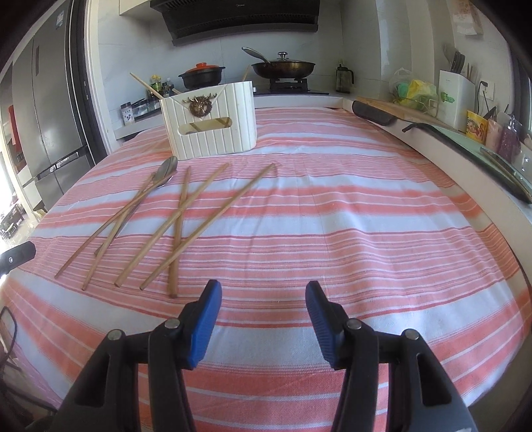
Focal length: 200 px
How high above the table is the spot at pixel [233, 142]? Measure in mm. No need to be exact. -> 18 mm.
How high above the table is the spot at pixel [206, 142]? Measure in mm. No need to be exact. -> 25 mm.
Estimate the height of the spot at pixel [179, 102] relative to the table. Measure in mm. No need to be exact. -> 105 mm.
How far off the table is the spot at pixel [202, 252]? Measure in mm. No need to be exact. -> 0 mm.
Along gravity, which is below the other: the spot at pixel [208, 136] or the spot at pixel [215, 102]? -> The spot at pixel [208, 136].
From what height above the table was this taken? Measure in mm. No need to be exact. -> 123 mm.
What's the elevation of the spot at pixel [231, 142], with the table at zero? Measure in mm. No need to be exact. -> 19 mm.
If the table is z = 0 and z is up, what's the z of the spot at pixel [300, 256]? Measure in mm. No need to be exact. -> 0 mm.
